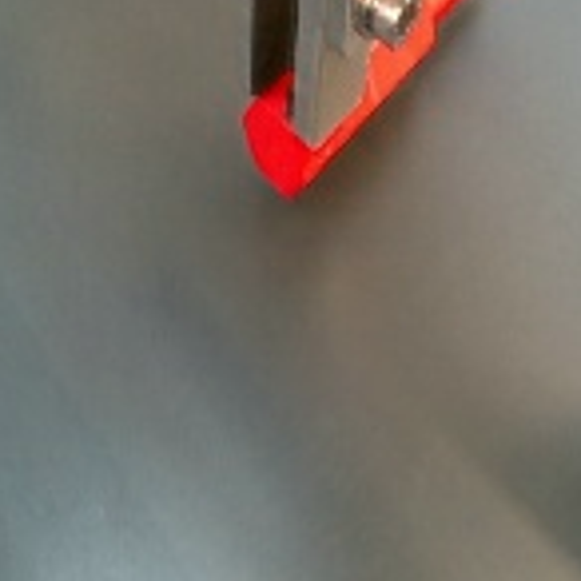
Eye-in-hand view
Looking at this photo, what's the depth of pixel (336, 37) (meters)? 0.127 m.
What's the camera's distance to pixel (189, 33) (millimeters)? 197 mm.
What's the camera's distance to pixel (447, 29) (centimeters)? 19.9 cm.
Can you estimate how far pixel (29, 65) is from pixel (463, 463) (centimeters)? 15.4 cm.
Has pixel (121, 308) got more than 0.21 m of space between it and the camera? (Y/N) N.
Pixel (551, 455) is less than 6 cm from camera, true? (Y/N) N.
